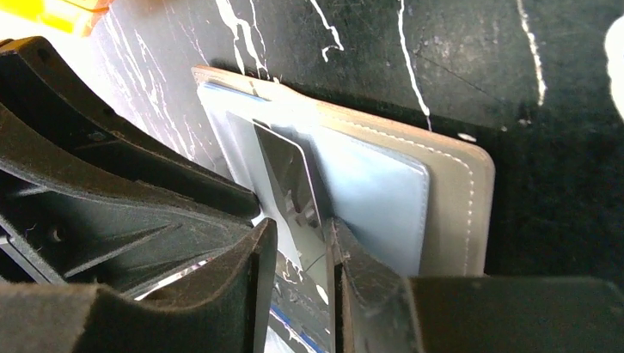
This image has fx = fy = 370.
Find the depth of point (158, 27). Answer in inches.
Approx. 8.7 inches.
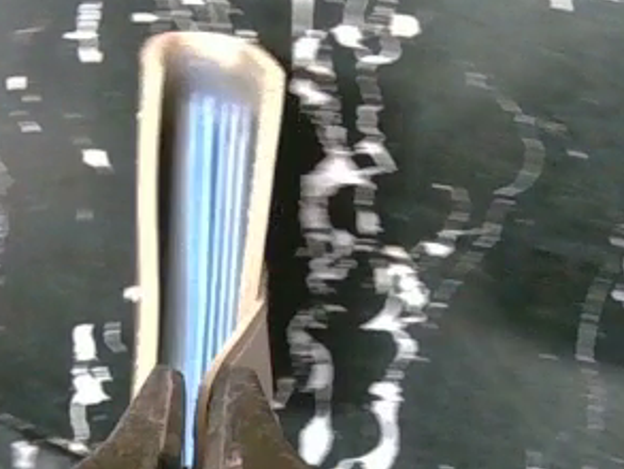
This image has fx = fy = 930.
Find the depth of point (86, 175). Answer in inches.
Approx. 10.4 inches.
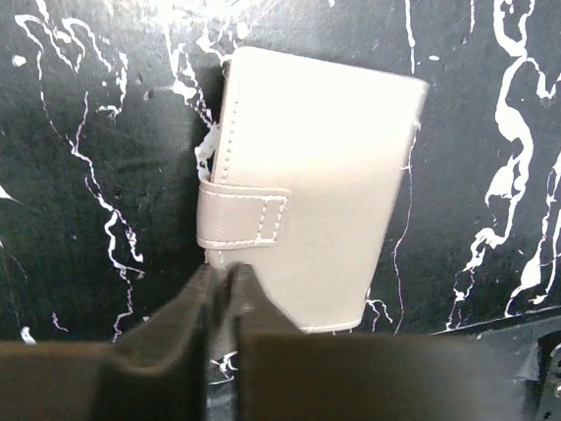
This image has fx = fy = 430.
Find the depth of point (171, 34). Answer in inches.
Approx. 5.5 inches.
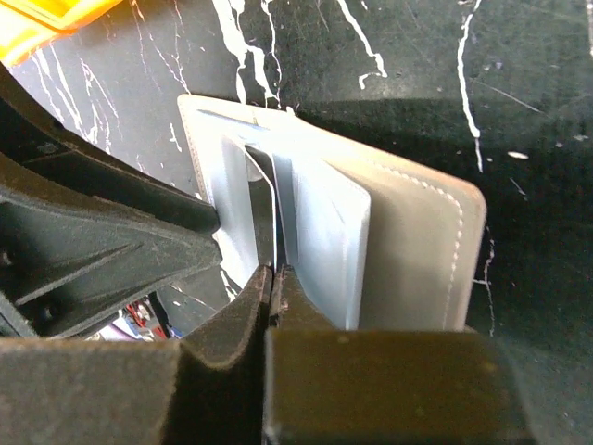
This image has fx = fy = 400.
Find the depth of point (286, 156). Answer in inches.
Approx. 6.2 inches.
